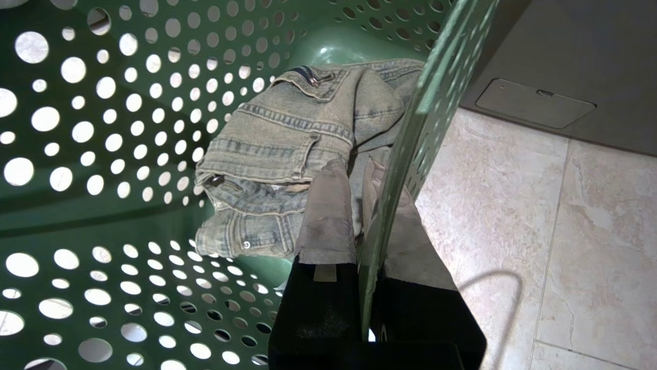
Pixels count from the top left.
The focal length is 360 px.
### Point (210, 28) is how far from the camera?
27.4cm.

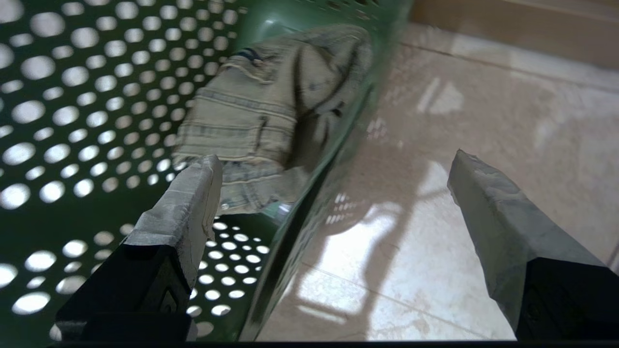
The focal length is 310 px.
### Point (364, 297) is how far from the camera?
45.1cm.

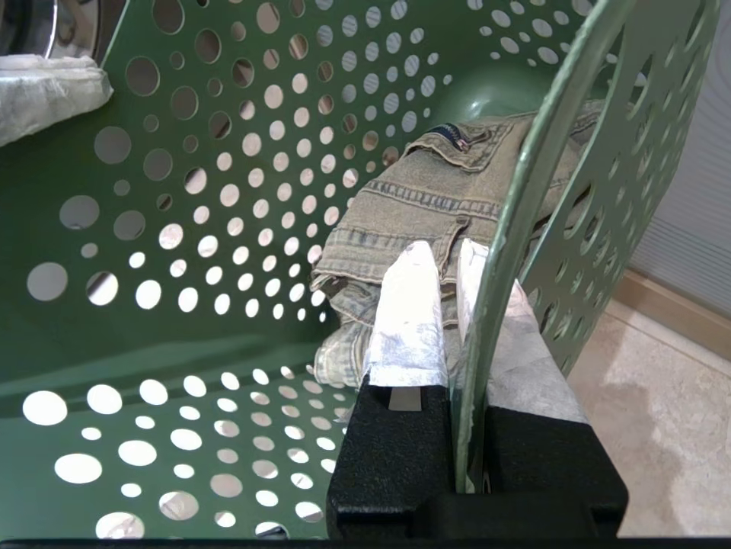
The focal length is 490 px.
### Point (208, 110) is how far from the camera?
27.3cm.

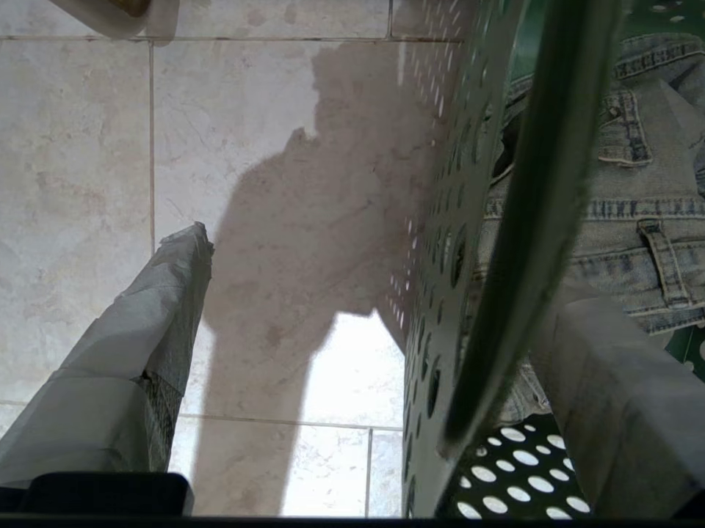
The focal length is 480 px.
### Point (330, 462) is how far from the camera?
45.4cm.

